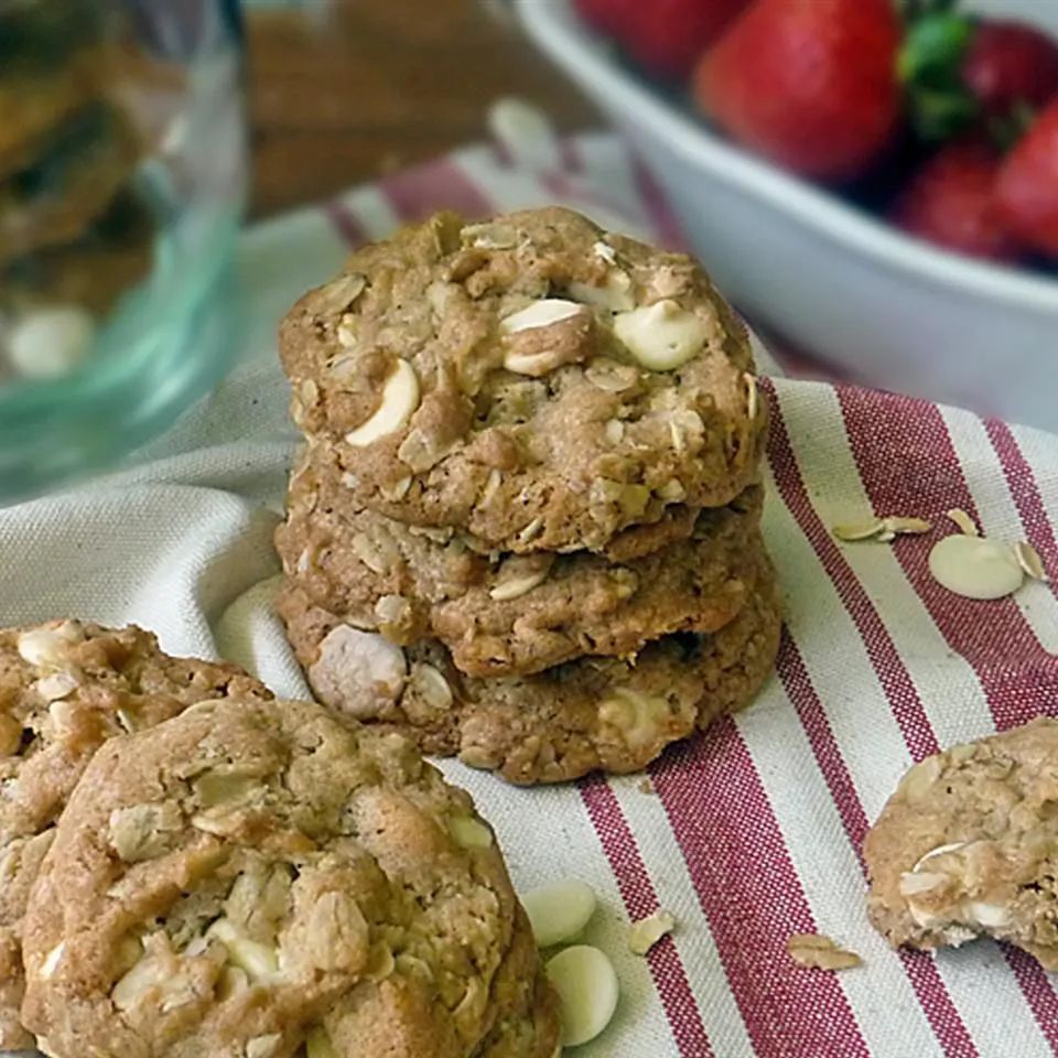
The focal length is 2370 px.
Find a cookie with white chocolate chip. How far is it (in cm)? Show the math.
Location: (541, 702)
Edges: (316, 693), (757, 689)
Size in the image = sqrt((757 - 316)^2 + (693 - 689)^2) = 441 px
Physical size ≈ 6.2 cm
Depth = focal length * physical size / size in the image = 2370 * 6.2 / 441 = 33.3 cm
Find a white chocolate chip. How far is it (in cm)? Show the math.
Location: (358, 671)
Edges: (315, 661), (403, 682)
Size in the image = sqrt((403 - 315)^2 + (682 - 661)^2) = 90 px
Physical size ≈ 1.3 cm
Depth = focal length * physical size / size in the image = 2370 * 1.3 / 90 = 34.2 cm
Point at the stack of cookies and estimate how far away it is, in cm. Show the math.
Location: (528, 495)
Edges: (457, 217), (585, 768)
Size in the image = sqrt((585 - 457)^2 + (768 - 217)^2) = 566 px
Physical size ≈ 7.8 cm
Depth = focal length * physical size / size in the image = 2370 * 7.8 / 566 = 32.7 cm
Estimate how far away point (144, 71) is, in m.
0.225
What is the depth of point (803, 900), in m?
0.325
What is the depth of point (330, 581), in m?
0.330
